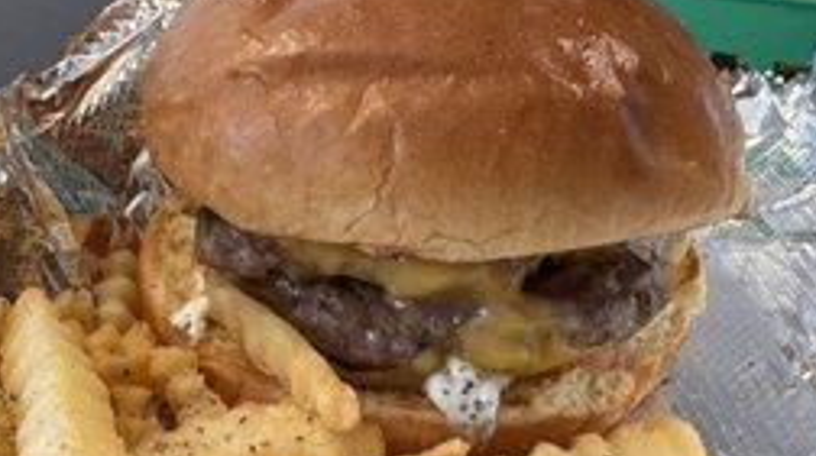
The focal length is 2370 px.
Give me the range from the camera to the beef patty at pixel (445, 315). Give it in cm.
43.4 centimeters

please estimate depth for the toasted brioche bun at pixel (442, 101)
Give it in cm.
41.5 centimeters

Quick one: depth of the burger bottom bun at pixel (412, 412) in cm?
43.5 centimeters

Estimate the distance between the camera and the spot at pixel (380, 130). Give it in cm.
41.5 centimeters

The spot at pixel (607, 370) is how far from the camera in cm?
45.1 centimeters

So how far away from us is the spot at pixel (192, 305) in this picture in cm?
45.6 centimeters

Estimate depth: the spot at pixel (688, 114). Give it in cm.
43.2 centimeters

